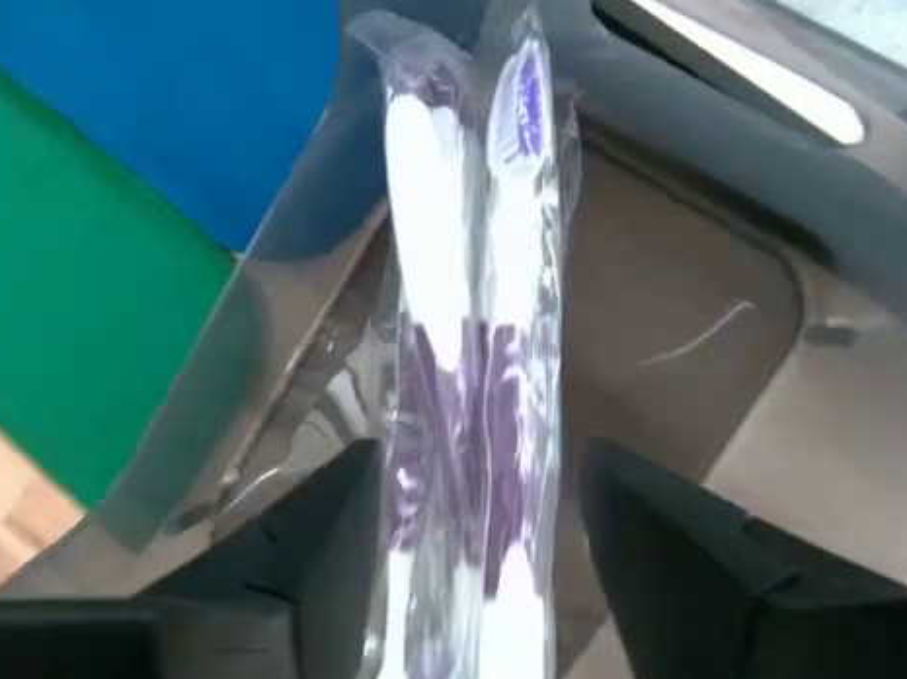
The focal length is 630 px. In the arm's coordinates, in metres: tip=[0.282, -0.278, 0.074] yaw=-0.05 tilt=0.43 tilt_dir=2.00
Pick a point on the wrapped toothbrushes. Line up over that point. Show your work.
Wrapped toothbrushes: at (457, 371)
Where the gripper would land: (501, 442)
Error right in the picture ≈ -0.010 m
Error up in the picture ≈ 0.015 m
Picture right, in the arm's axes = (cos(yaw), sin(yaw)) = (cos(-0.05), sin(-0.05)) = (0.999, -0.050)
Picture up, in the arm's axes = (-sin(yaw), cos(yaw)) = (0.050, 0.999)
Move = error right × picture right + error up × picture up = -0.010 × (0.999, -0.050) + 0.015 × (0.050, 0.999) = (-0.009, 0.015) m
Goal = tip + move = (0.282, -0.278) + (-0.009, 0.015) = (0.273, -0.263) m
Length of the move = √((-0.009)² + 0.015²) = 0.017 m
Lined up already (within 0.02 m)? 0.017 < 0.02, so yes
